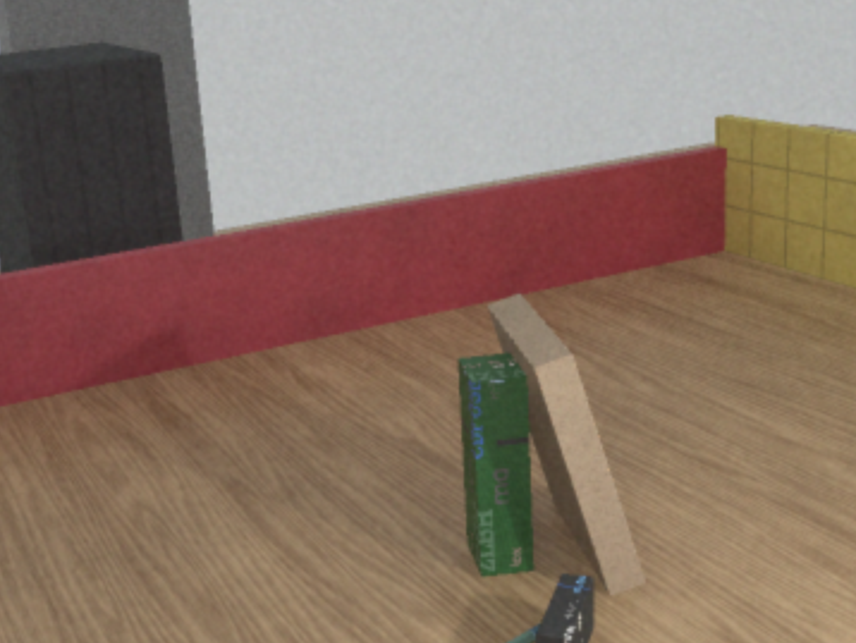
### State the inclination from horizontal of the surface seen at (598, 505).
~90 degrees

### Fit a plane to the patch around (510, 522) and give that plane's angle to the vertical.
~0 degrees

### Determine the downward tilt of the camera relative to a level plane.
~18 degrees

